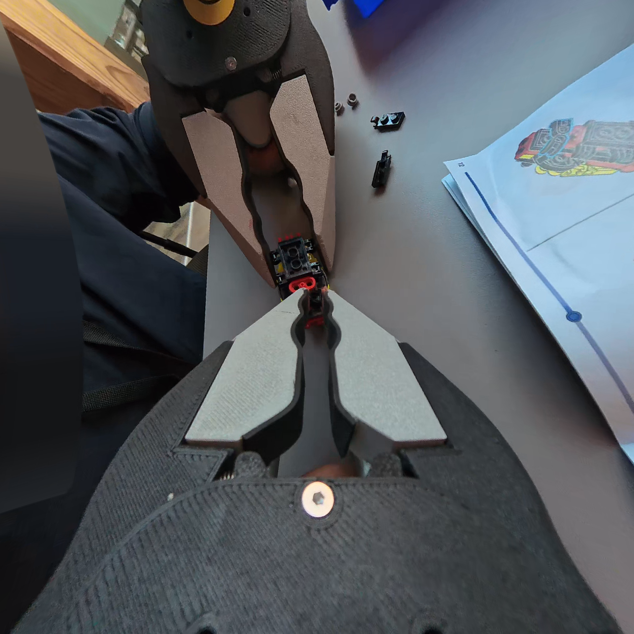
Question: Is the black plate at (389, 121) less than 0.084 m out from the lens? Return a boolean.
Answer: False

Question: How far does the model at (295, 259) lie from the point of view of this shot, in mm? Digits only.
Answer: 160

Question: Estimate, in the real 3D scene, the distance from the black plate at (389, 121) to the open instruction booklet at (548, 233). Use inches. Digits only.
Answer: 5.0

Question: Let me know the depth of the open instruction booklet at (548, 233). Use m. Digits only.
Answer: 0.092

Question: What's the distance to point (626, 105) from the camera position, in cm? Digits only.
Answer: 9.1

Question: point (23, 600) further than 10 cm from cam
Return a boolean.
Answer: True

